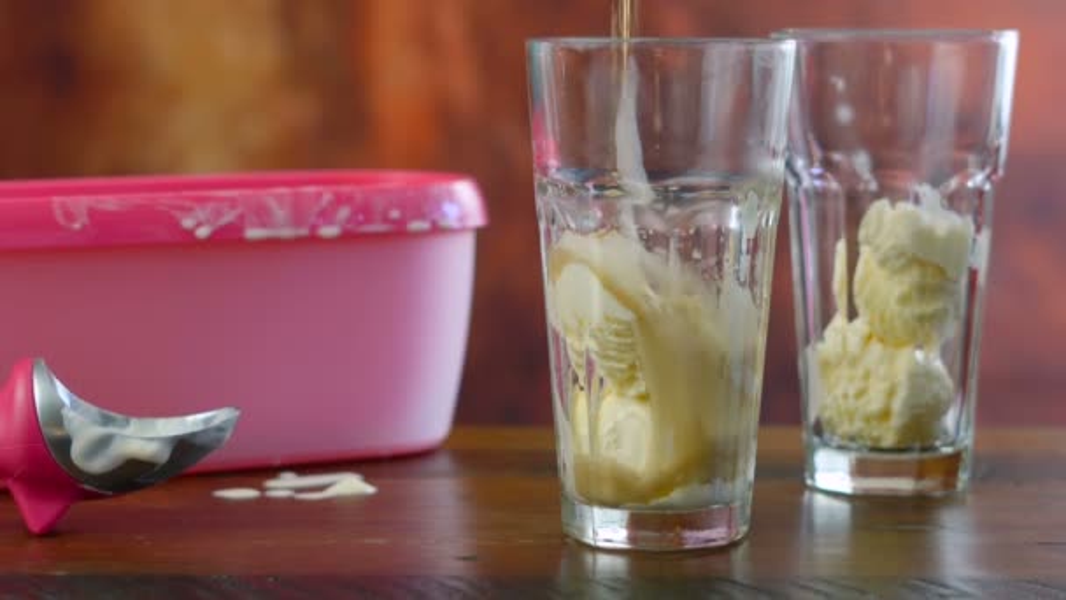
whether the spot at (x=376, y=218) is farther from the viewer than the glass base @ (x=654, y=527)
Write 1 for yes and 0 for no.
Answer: 1
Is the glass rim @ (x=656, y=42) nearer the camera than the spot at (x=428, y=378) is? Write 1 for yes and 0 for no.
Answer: 1
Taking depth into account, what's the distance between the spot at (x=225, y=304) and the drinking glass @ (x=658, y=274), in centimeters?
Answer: 22.3
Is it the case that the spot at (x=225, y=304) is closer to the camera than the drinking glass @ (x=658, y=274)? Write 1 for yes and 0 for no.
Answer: 0
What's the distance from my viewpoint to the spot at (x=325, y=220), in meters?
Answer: 0.956
